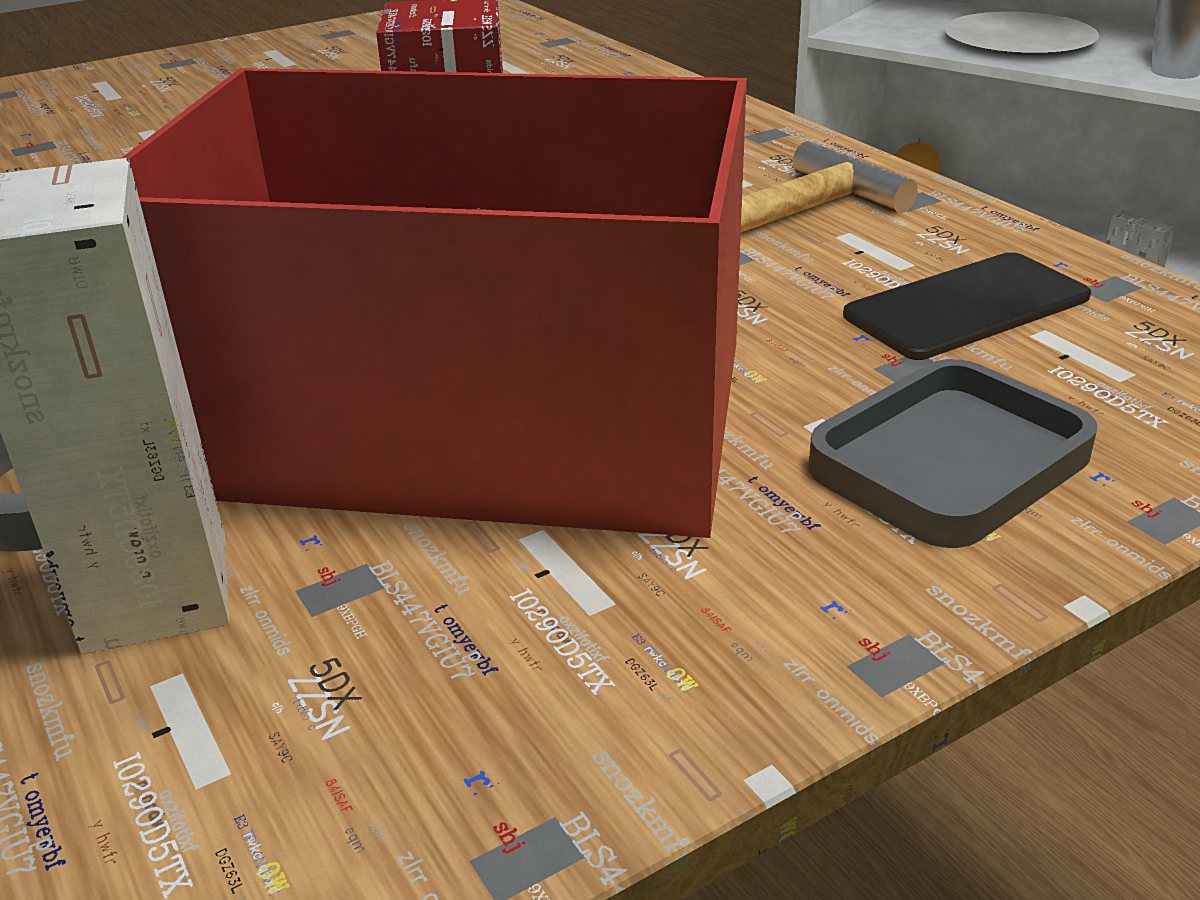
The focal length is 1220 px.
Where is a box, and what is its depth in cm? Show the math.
Location: (103, 411)
Edge pixels: (32, 169), (152, 639)
Apparent size = √((152 − 32)² + (639 − 169)²) = 485 px
Physical size ≈ 21.2 cm
Depth = focal length × physical size / apparent size = 1220 × 21.2 / 485 = 53.3 cm
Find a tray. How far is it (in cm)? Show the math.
Location: (951, 451)
Edge pixels: (848, 408), (1045, 493)
Apparent size = √((1045 − 848)² + (493 − 408)²) = 215 px
Physical size ≈ 11.2 cm
Depth = focal length × physical size / apparent size = 1220 × 11.2 / 215 = 63.6 cm
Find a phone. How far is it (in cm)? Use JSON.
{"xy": [965, 305], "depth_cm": 79.2}
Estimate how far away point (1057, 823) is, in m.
1.354
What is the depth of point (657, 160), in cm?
71.0
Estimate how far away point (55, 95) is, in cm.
124.4
